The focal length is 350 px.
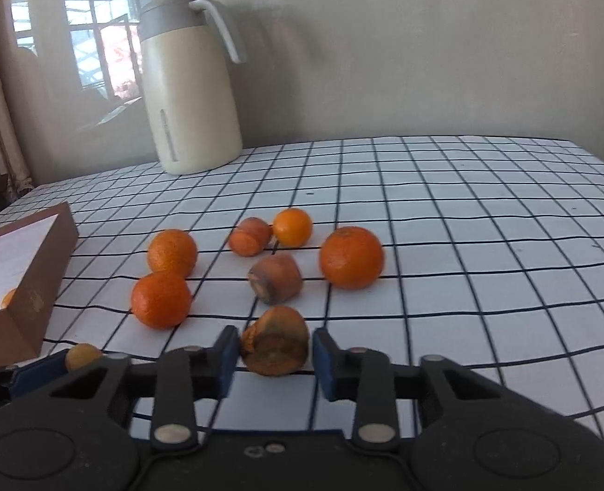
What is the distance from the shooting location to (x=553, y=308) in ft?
0.578

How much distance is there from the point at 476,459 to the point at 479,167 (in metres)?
0.412

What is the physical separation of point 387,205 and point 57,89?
739 millimetres

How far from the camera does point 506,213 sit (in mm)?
283

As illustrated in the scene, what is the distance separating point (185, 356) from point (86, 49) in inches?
29.12

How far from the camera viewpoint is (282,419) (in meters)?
0.147

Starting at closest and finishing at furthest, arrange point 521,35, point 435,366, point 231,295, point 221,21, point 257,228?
point 435,366
point 231,295
point 257,228
point 221,21
point 521,35

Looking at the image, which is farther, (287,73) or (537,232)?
(287,73)

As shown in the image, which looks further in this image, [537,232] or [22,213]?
[22,213]

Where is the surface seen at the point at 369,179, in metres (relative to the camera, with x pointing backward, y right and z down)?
(-0.385, 0.077, -0.075)

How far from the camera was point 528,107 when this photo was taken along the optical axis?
482 millimetres

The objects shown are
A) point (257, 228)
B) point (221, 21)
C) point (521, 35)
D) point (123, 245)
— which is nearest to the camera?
point (257, 228)

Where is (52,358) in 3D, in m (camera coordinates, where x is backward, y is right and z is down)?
(-0.152, -0.141, 0.064)

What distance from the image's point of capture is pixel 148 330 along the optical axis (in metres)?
0.210

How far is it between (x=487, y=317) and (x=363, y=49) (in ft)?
1.550

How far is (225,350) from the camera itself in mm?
107

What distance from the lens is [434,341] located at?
0.579ft

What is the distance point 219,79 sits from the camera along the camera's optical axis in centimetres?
45.2

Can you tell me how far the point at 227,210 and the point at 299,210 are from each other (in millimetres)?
119

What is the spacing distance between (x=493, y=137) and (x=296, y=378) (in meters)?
0.519

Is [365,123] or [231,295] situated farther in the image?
[365,123]

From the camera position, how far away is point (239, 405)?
15.6 cm

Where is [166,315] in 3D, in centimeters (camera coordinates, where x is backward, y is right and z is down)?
(-20.0, -8.3, 4.3)
